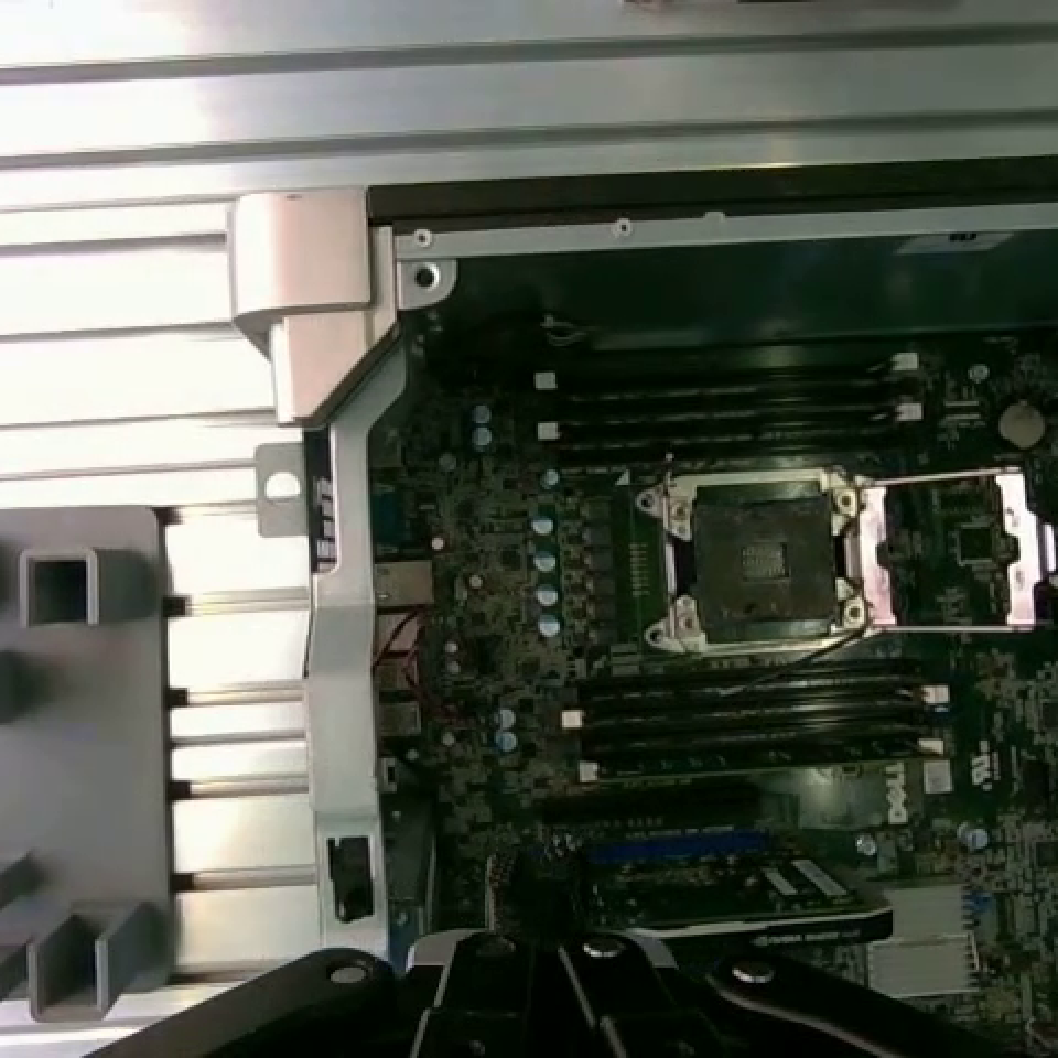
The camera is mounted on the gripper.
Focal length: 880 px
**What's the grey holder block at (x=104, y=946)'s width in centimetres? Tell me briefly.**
About 5.6 centimetres.

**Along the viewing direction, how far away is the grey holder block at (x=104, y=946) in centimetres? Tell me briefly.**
About 33.1 centimetres.

